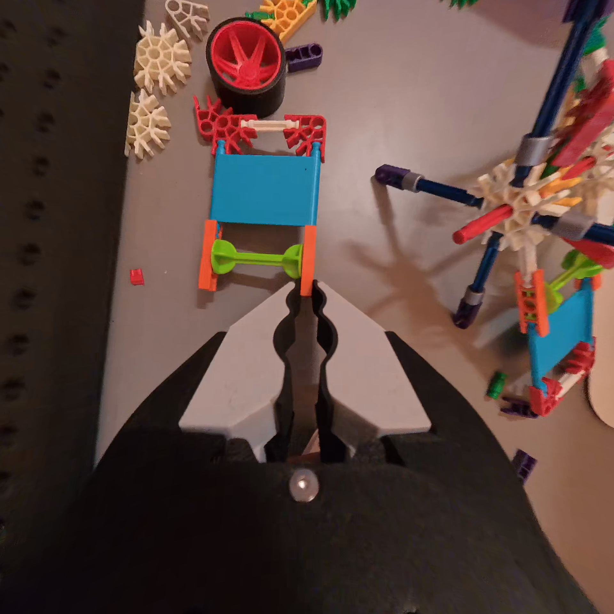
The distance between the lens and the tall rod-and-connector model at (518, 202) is 10.9 cm.
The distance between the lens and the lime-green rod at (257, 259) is 13.5 cm.
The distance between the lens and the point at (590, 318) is 16.4 cm.
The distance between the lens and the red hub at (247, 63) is 15.0 cm.
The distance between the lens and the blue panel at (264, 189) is 13.8 cm.
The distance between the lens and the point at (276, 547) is 4.2 cm.
